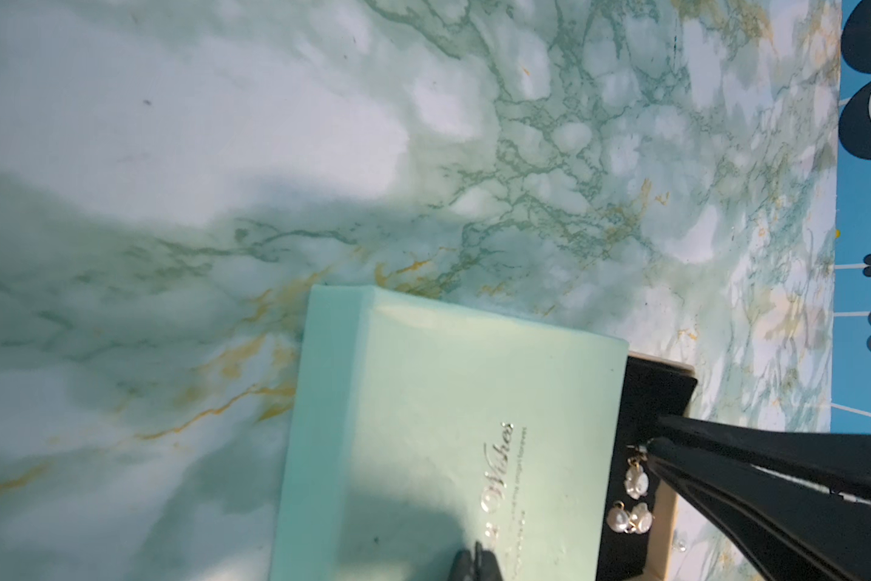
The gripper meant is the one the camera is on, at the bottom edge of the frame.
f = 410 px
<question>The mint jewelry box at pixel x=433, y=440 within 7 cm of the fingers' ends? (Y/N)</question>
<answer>Y</answer>
